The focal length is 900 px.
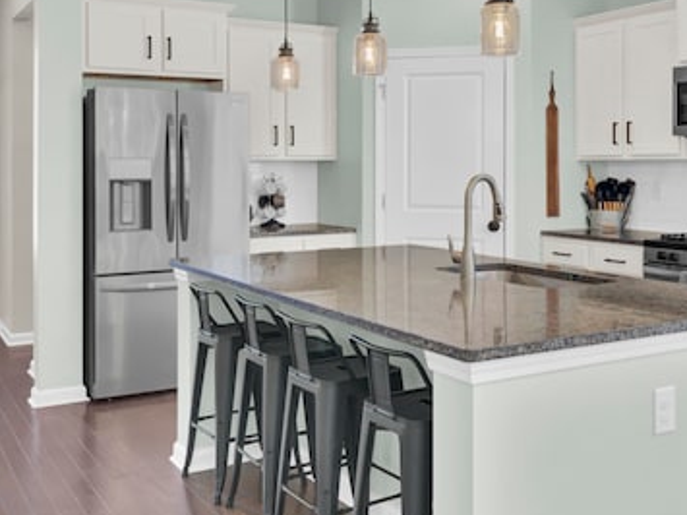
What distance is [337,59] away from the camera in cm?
626

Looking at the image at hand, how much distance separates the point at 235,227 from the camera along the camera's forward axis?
214 inches

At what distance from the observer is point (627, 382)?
2.35 m

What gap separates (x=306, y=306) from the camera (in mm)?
2715

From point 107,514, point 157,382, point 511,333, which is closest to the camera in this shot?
point 511,333

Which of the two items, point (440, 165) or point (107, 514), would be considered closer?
point (107, 514)

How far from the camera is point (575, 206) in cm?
585

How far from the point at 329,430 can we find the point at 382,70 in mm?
1362

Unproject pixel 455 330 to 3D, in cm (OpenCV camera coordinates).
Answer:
(28, 18, 227)

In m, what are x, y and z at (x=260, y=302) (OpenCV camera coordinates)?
(-0.33, 0.18, 3.71)

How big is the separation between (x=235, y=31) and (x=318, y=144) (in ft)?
3.16

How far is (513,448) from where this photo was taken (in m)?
2.19

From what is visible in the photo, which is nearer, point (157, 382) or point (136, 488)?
point (136, 488)

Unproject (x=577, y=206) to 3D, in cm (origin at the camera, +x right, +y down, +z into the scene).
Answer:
(155, -34, 586)

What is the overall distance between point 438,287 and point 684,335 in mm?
877

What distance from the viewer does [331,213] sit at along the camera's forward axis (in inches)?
255

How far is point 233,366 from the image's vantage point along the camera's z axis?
11.9ft

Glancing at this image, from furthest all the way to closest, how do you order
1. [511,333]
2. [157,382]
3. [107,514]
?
1. [157,382]
2. [107,514]
3. [511,333]

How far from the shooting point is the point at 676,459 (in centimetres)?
246

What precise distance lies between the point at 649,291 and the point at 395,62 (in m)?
3.46

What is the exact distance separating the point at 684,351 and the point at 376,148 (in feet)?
12.5

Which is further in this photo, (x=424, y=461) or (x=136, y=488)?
(x=136, y=488)

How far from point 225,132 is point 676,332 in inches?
140
